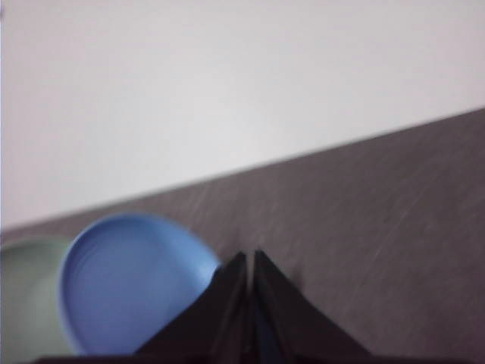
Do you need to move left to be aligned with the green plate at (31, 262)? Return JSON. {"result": true}
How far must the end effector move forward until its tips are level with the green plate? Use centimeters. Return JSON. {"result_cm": 24.4}
